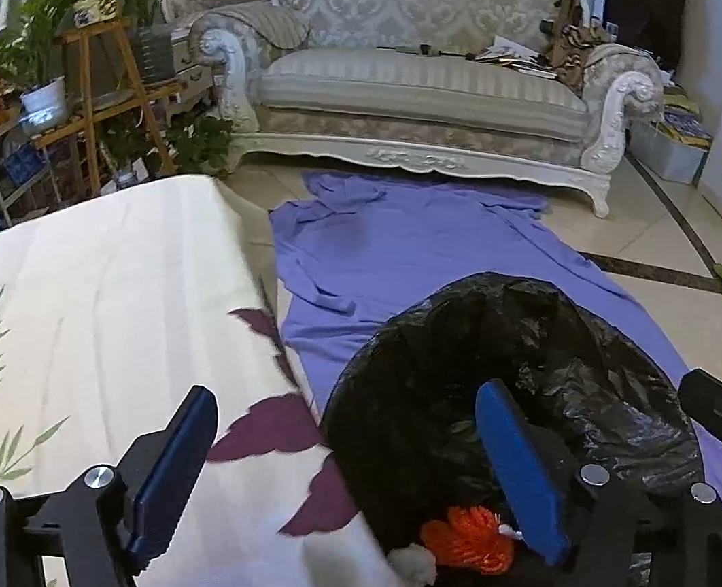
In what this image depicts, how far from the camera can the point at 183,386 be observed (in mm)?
171

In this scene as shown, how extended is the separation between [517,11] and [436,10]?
401 mm

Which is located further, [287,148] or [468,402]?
[287,148]

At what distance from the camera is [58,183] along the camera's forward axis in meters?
1.273

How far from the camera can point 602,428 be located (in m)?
0.274

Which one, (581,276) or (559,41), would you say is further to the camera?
(559,41)

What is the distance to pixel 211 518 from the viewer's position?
0.419 feet

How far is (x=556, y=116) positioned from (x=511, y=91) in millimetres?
188

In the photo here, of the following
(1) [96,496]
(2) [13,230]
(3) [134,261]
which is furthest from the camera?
(2) [13,230]

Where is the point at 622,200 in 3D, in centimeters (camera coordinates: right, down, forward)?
(124.7, -43.3, 166.8)

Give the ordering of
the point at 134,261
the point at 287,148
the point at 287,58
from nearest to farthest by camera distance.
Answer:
the point at 134,261, the point at 287,58, the point at 287,148

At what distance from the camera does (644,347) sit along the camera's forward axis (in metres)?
0.987

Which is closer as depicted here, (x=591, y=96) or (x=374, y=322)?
(x=374, y=322)

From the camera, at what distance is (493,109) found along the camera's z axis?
133.1 cm

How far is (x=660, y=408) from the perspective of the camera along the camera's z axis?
25.1cm

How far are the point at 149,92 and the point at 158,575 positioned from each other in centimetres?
137.7

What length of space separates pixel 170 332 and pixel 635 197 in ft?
7.095

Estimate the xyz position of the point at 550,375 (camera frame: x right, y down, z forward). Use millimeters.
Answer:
(156, 68, 315)

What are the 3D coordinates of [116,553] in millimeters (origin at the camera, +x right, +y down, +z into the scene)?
(-41, 44, 51)

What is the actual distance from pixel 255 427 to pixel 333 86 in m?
1.464

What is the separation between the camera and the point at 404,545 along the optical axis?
0.282m

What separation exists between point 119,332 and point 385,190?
143.1cm

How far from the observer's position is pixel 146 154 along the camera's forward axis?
1.274 m
